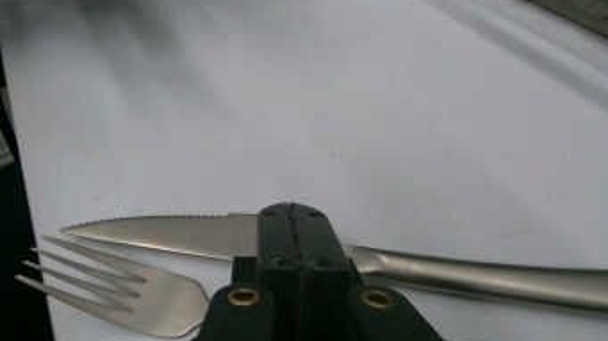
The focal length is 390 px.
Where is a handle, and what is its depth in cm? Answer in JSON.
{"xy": [583, 290], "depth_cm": 11.7}
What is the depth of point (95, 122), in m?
0.211
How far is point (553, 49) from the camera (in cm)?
17.5
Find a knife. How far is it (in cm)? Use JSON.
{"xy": [220, 236], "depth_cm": 15.4}
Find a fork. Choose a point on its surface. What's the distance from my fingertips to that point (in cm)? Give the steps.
Where the fingertips would meet: at (279, 227), depth ≈ 11.2 cm
Fork: at (159, 299), depth ≈ 14.5 cm
Ahead = object depth − fingertip depth = 14.5 − 11.2 = 3.3 cm
Right of the fingertips ≈ -4.2 cm
Down from the fingertips ≈ 2.9 cm
Total distance = √(ahead² + right² + down²) = √(3.3² + (-4.2)² + 2.9²) = 6.1 cm
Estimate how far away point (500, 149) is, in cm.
15.3
